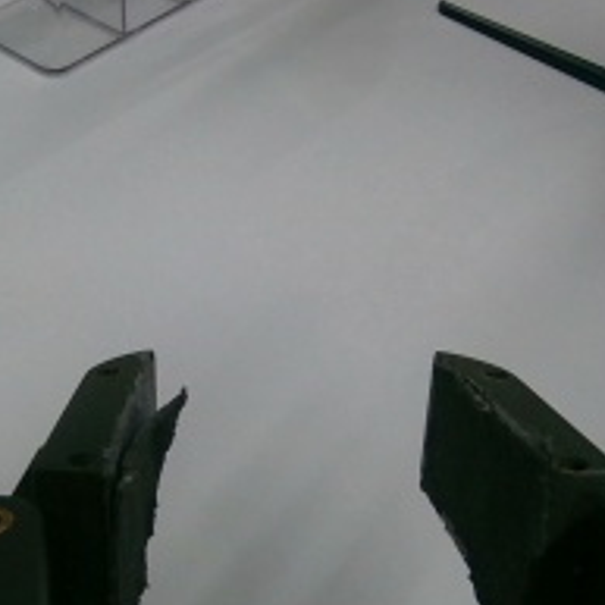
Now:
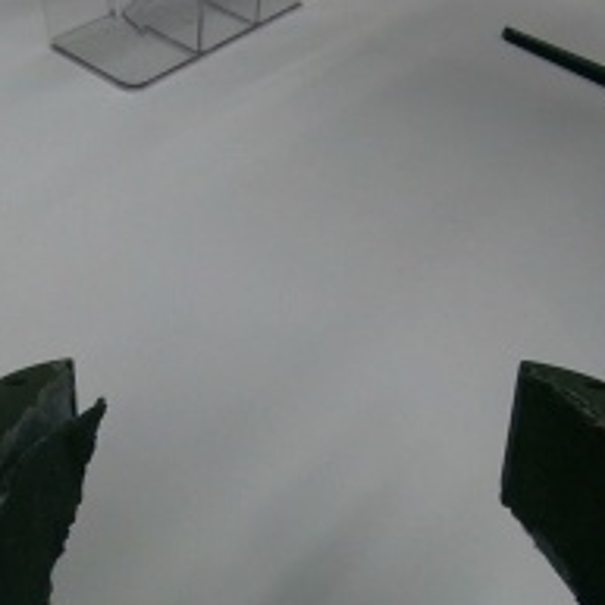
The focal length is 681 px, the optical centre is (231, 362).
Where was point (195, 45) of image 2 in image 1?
[120, 25]
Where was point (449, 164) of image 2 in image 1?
[382, 146]
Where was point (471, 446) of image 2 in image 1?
[400, 439]
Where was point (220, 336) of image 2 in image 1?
[144, 335]
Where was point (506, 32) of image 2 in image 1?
[441, 7]
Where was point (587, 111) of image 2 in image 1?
[522, 87]
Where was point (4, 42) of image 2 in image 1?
out of view
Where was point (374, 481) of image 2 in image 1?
[301, 479]
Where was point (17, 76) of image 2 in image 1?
out of view
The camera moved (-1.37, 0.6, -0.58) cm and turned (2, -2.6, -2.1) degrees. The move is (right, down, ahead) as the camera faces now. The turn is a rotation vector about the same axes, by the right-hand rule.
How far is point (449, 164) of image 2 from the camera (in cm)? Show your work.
In image 1: (382, 146)
Lens distortion: small
With the camera's turn undone = (382, 146) rotated by (-2, 2.6, 2.1) degrees = (420, 176)
Parallax in x = 420 - 449 = -29 px
Pixels from centre = 420 - 231 = 189 px
Depth = (focal length * move right - pixels from centre * move ahead) / parallax = (681 * (-1.37) - 189 * (-0.58)) / (-29) = (-932.97 - (-109.62)) / (-29) = -823.35 / (-29) = 28.4 cm
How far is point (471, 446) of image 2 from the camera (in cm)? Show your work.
In image 1: (400, 439)
Lens distortion: small
With the camera's turn undone = (400, 439) rotated by (-2, 2.6, 2.1) degrees = (431, 471)
Parallax in x = 431 - 471 = -40 px
Pixels from centre = 431 - 231 = 200 px
Depth = (focal length * move right - pixels from centre * move ahead) / parallax = (681 * (-1.37) - 200 * (-0.58)) / (-40) = (-932.97 - (-116)) / (-40) = -816.97 / (-40) = 20.4 cm
